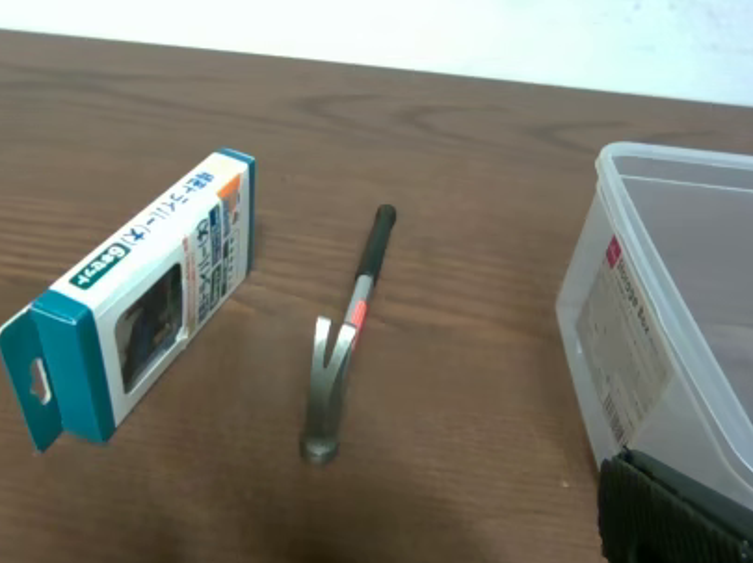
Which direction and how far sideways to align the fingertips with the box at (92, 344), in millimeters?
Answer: 77 to the left
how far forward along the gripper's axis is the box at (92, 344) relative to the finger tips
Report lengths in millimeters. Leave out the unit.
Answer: 120
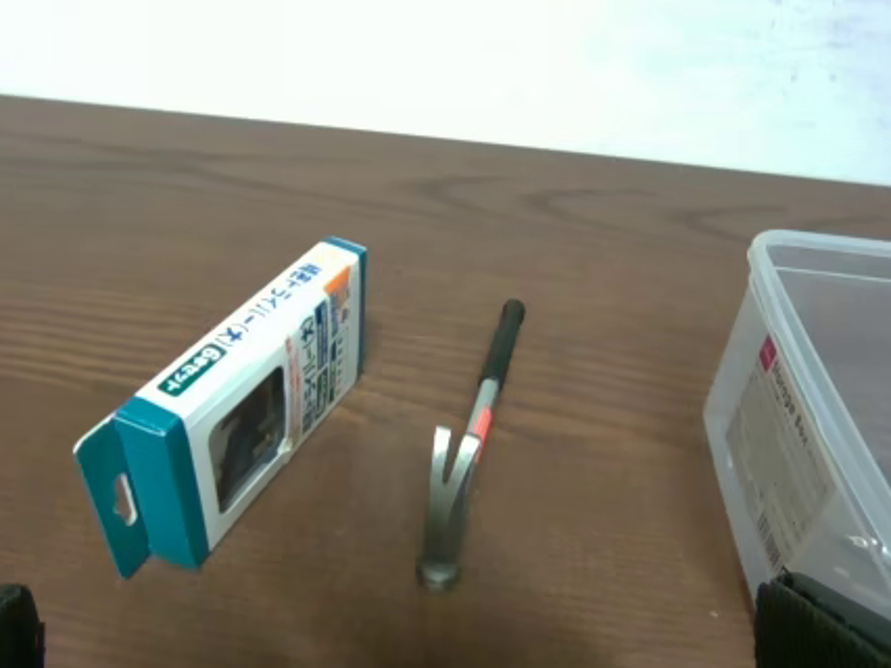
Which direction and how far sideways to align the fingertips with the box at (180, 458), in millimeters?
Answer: 79 to the left
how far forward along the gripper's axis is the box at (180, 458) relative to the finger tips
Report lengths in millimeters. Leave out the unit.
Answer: 118
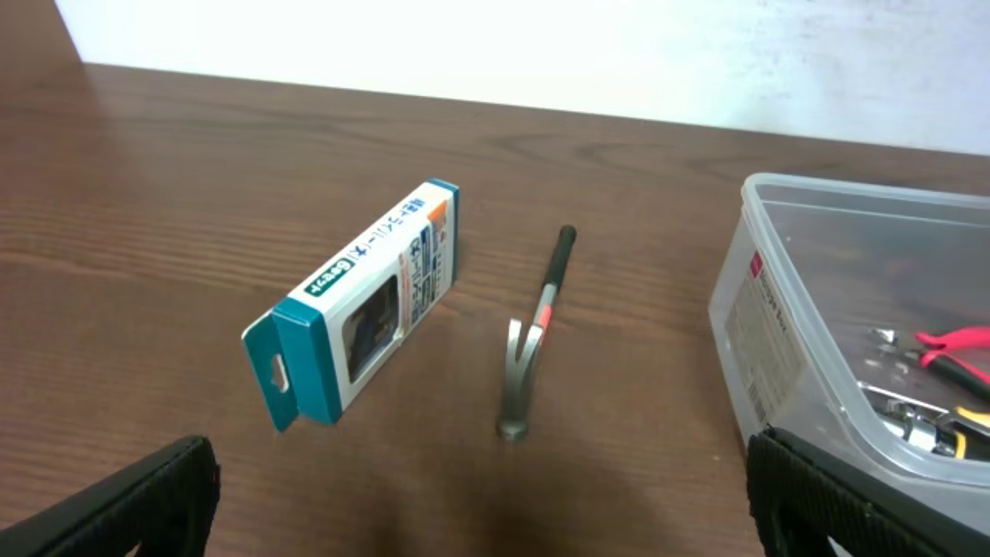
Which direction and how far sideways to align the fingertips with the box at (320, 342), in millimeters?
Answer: 79 to the left
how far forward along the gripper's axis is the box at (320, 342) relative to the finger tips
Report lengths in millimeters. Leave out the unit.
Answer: 118
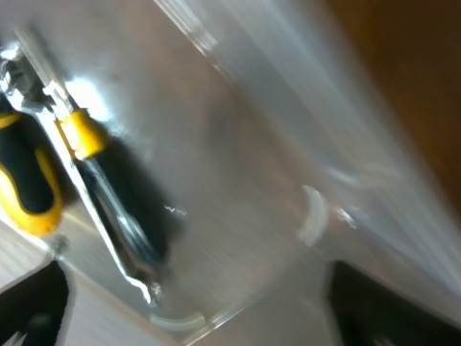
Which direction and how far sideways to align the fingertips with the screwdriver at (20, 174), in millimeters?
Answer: 90 to the left
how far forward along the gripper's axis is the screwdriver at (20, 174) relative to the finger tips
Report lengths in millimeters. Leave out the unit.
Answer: 71
